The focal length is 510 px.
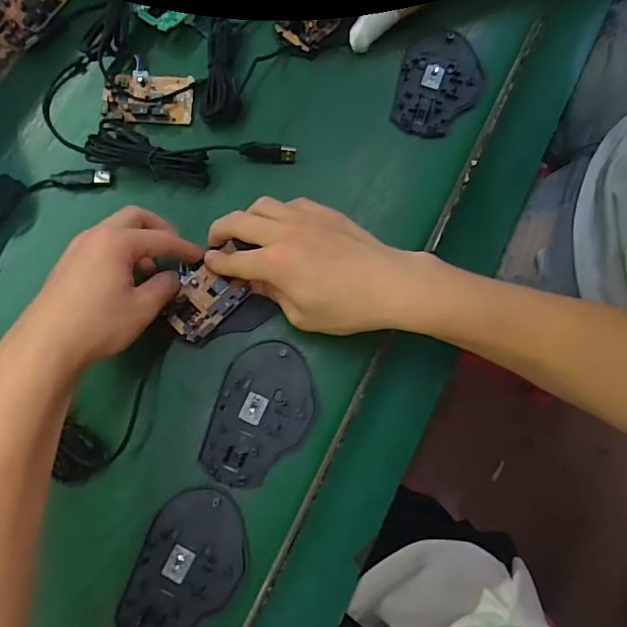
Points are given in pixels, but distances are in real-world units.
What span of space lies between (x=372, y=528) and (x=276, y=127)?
340mm

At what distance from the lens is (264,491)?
0.38m

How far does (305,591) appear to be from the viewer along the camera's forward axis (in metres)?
0.36

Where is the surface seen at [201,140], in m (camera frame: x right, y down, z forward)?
(-0.099, -0.152, 0.448)

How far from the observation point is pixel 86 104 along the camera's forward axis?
0.46 m

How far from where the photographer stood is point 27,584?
274mm

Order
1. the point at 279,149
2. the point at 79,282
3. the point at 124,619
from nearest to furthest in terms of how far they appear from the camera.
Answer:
the point at 79,282 → the point at 124,619 → the point at 279,149

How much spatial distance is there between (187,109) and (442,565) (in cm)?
47.3

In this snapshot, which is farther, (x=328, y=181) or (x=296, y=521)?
(x=328, y=181)

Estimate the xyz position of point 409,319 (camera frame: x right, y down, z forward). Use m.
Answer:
(0.063, 0.004, 0.332)

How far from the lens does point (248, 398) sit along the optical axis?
0.39 m

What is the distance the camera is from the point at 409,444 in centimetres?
38.3

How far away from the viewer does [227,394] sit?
1.279 feet

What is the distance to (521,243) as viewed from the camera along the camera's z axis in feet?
1.99

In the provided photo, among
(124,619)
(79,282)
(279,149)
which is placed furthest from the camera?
(279,149)

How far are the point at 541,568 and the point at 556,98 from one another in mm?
991

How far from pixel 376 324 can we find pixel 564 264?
36.0 cm

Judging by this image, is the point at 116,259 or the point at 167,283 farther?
the point at 167,283

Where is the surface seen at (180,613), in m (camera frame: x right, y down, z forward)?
(-0.092, 0.207, 0.351)

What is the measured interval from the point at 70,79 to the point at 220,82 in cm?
13.8

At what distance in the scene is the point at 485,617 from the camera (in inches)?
17.27

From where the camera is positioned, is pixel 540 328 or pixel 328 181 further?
pixel 328 181

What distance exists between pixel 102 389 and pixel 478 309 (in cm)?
28.2
